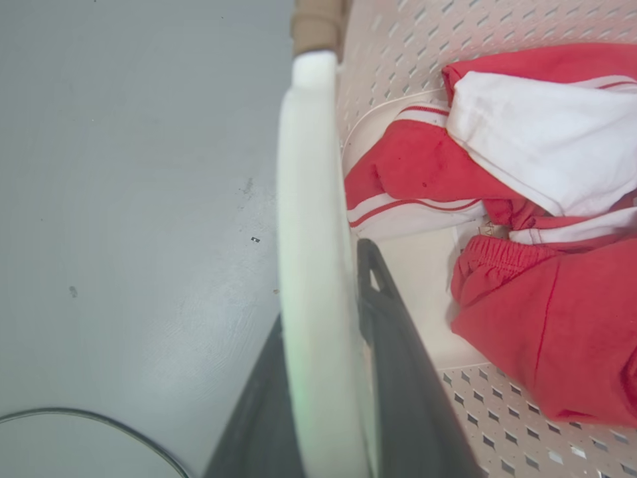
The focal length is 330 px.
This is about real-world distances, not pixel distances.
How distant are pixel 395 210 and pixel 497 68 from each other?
120mm

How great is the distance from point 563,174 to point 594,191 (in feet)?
0.09

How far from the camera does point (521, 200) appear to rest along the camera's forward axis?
0.699 feet

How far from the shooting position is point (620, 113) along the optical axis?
0.18m

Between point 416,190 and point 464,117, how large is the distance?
2.17 inches

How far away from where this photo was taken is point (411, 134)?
0.21 meters

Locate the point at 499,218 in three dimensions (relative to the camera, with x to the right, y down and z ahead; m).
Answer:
(0.131, -0.015, 0.222)

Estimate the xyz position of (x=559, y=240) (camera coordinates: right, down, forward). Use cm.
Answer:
(16.3, 0.1, 20.3)

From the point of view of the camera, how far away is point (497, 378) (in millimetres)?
212

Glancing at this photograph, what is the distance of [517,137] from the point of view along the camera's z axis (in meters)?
0.19

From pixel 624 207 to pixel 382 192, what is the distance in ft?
0.56

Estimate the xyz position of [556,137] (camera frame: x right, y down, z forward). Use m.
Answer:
(0.149, -0.064, 0.186)

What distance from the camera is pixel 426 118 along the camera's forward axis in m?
0.21

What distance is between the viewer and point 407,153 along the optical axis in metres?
0.21

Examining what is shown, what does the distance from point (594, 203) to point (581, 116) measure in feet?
0.20

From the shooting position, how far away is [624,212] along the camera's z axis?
0.619 feet

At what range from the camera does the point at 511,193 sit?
205 millimetres
